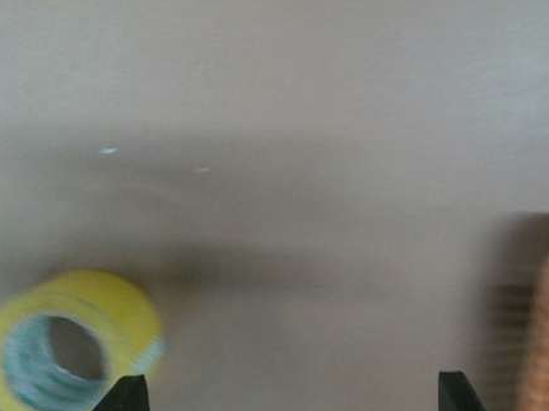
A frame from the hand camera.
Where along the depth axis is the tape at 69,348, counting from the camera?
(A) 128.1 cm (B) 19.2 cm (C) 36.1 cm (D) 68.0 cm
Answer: (C)
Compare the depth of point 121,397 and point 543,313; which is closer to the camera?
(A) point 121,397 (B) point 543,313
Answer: (A)
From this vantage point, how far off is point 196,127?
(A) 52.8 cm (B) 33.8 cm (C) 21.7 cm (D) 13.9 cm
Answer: (B)
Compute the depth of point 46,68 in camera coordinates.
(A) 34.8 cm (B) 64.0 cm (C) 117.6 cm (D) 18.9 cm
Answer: (A)
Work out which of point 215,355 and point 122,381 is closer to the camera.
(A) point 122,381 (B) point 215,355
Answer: (A)
